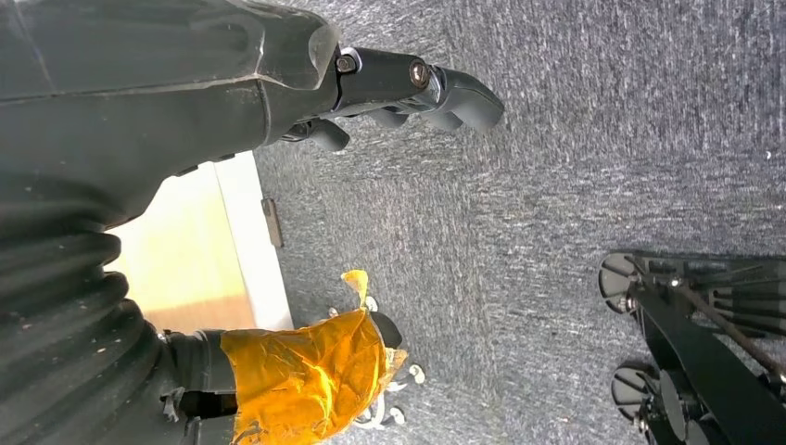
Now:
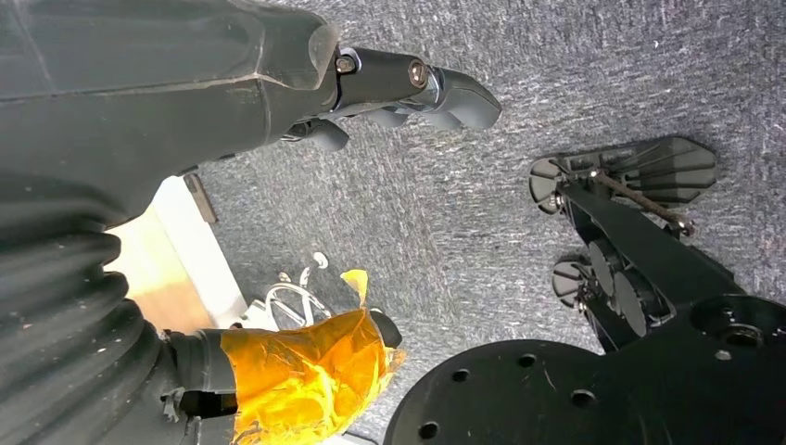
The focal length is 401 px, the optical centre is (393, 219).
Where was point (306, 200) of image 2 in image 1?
[367, 244]
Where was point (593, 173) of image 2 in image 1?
[674, 282]
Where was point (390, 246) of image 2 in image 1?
[442, 306]
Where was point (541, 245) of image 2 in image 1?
[604, 343]
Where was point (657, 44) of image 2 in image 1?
[770, 155]
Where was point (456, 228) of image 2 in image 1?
[513, 304]
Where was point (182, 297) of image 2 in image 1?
[237, 309]
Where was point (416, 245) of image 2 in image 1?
[468, 312]
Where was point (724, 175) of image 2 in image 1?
out of view
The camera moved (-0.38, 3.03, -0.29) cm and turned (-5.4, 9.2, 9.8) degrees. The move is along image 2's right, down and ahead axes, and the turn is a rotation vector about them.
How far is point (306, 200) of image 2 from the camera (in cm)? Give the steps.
Match in image 1: (367, 244)
Lens distortion: small
Corrected for the turn = (367, 244) rotated by (5.4, -9.2, -9.8) degrees = (303, 216)
Shift in y = 216 - 200 = 16 px
Pixels from centre = 216 - 219 = -3 px
Depth = (focal length * move down - pixels from centre * move ahead) / shift = (401 * 3.03 - (-3) * (-0.29)) / 16 = (1215.03 - 0.87) / 16 = 1214.16 / 16 = 75.9 cm
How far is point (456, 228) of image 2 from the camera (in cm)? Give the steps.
Match in image 1: (513, 304)
Lens distortion: small
Corrected for the turn = (513, 304) rotated by (5.4, -9.2, -9.8) degrees = (453, 248)
Shift in y = 248 - 228 = 20 px
Pixels from centre = 248 - 219 = 29 px
Depth = (focal length * move down - pixels from centre * move ahead) / shift = (401 * 3.03 - 29 * (-0.29)) / 20 = (1215.03 - (-8.41)) / 20 = 1223.44 / 20 = 61.2 cm
